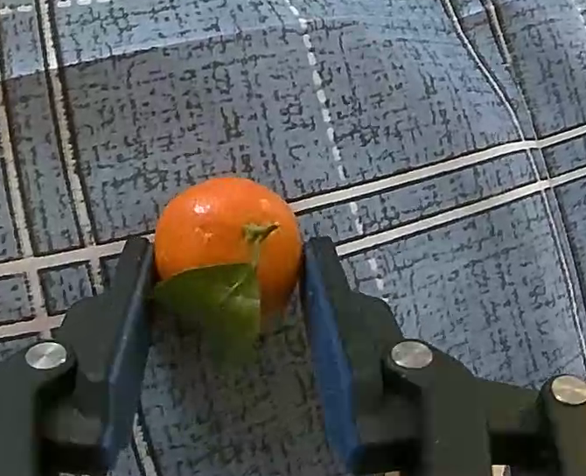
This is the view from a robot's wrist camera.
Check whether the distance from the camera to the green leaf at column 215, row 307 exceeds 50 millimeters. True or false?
true

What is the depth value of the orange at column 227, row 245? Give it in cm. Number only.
10.8

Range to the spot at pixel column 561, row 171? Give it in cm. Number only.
17.9

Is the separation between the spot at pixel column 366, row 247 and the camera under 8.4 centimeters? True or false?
false

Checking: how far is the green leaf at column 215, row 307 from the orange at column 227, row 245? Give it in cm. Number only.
1.3

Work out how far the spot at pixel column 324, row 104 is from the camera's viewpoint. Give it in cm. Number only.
15.1

